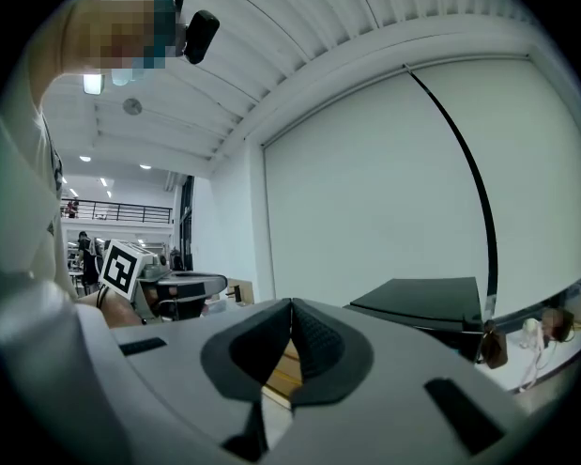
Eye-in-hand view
Question: Compare the depth of the surface at x=175, y=304 and the surface at x=305, y=260; which is closer to the camera?
Answer: the surface at x=175, y=304

Question: Compare the depth of the surface at x=239, y=143 and the surface at x=287, y=271; which is closer to the camera?
Answer: the surface at x=287, y=271

Question: Compare the depth of the surface at x=161, y=229 and the surface at x=297, y=276; which is closer to the camera?
Answer: the surface at x=297, y=276

Question: What's the camera depth reading for the surface at x=268, y=291?
Answer: 1.36 m

Question: The surface at x=268, y=291 to the surface at x=305, y=260, how far?
Answer: 0.52 m

Question: Estimate the distance that separates the surface at x=239, y=143 and the surface at x=287, y=271.
Answer: 1.75 m

Question: How far from the surface at x=175, y=304 is the surface at x=297, y=276?
Answer: 1.14 m

